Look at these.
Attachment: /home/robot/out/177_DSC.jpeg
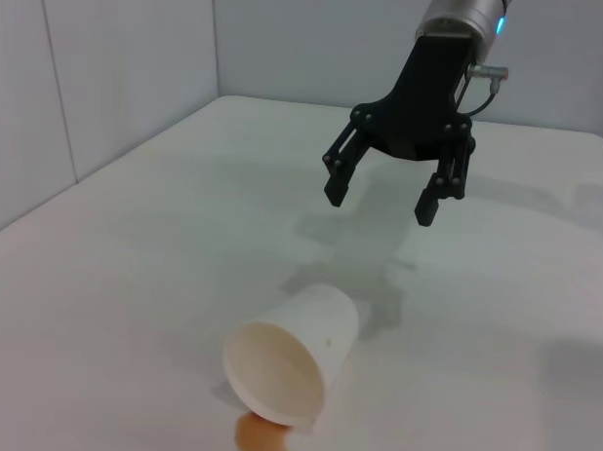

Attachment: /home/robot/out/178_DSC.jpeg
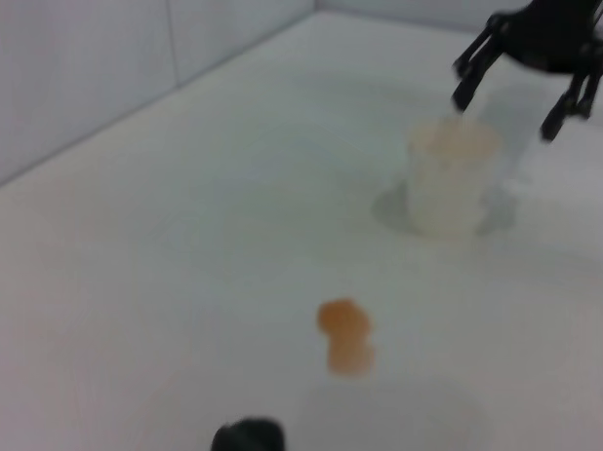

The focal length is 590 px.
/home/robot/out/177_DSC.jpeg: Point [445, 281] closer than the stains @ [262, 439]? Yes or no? No.
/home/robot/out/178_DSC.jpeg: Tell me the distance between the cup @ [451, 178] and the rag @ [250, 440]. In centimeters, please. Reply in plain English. Looks like 24.0 cm.
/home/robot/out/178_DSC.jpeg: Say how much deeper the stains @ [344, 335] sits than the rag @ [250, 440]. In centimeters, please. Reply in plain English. The stains @ [344, 335] is farther by 10.0 cm.
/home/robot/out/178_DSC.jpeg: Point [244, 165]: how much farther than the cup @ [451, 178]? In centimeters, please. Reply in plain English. It's 13.4 cm farther away.
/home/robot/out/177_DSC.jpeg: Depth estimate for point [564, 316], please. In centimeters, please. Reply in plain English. Depth: 47.5 cm.
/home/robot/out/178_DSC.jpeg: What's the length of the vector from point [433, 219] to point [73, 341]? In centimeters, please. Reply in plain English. Roughly 27.5 cm.
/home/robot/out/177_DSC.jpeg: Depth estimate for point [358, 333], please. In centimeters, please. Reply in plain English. Around 45.1 cm.
